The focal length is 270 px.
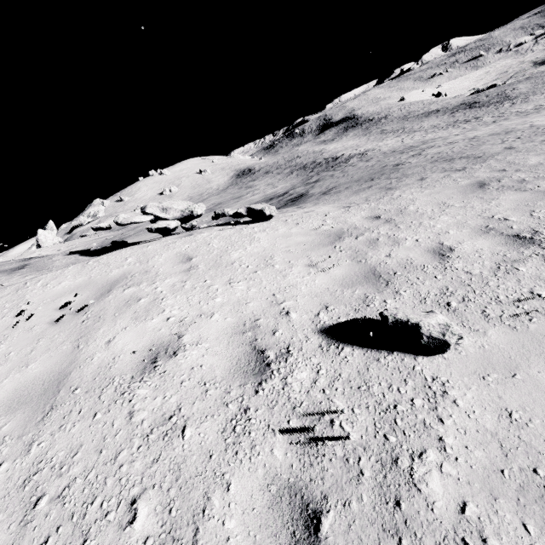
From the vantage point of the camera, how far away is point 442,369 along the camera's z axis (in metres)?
2.44

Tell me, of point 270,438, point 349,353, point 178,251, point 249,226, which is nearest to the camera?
point 270,438

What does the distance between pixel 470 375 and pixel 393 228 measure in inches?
146

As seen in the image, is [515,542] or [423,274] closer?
[515,542]

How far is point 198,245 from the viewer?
18.3ft

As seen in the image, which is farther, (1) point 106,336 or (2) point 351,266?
(2) point 351,266

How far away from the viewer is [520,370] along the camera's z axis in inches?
88.5

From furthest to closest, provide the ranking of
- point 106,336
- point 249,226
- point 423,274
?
point 249,226
point 423,274
point 106,336

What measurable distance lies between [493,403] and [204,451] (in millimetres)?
2264

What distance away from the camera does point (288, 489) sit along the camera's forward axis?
192cm

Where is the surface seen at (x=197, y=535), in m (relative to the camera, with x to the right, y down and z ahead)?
(-0.48, 1.68, 1.74)

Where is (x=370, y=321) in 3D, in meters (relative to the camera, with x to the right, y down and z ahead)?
(1.16, 0.58, 3.24)

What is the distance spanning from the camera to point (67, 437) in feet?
8.02

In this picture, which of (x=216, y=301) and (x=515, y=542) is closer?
(x=515, y=542)

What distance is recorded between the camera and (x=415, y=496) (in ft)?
5.58

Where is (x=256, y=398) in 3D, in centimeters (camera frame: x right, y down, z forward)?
(-15, 118, 256)

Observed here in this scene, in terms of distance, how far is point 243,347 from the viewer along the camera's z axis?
3.12m

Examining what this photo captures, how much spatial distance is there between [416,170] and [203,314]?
11.1 metres

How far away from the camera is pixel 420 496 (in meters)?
1.70

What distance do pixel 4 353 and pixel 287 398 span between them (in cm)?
395

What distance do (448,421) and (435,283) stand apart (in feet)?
6.45

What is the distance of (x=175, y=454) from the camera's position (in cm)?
216

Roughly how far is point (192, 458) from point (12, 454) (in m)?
1.76
